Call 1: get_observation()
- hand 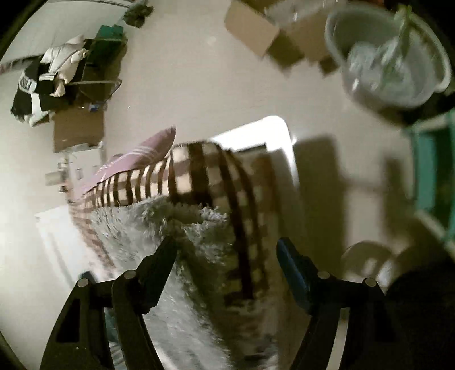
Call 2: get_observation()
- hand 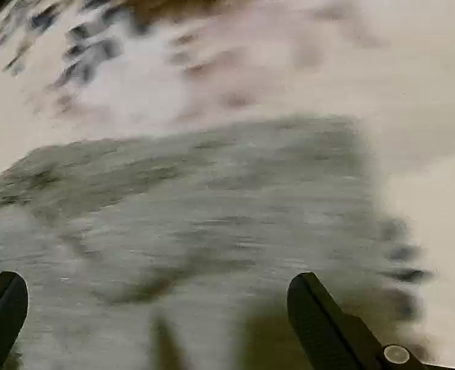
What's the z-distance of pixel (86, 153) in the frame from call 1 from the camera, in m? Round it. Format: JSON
{"result_m": 1.6}
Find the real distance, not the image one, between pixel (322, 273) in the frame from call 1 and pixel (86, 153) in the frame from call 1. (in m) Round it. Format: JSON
{"result_m": 2.4}
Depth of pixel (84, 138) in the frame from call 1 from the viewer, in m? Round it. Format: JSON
{"result_m": 1.6}
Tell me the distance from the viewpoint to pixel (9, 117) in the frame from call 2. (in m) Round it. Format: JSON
{"result_m": 0.5}
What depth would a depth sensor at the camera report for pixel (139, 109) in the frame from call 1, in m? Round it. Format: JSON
{"result_m": 1.2}
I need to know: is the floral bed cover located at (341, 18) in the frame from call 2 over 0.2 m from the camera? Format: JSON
{"result": true}
